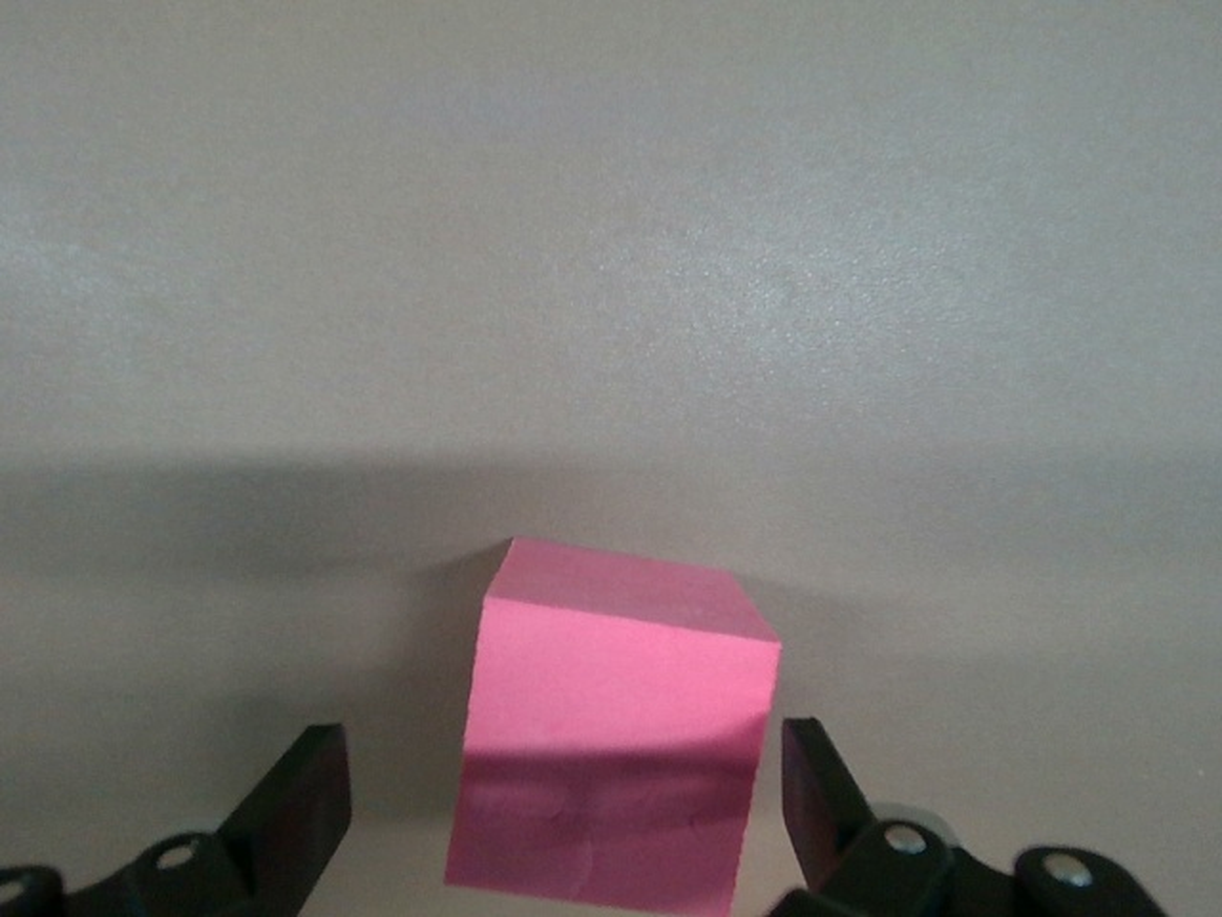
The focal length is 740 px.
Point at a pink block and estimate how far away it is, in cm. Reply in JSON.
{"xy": [625, 669], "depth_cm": 13.7}
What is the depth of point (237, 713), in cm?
19.7
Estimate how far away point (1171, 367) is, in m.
0.200
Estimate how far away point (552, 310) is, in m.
0.191
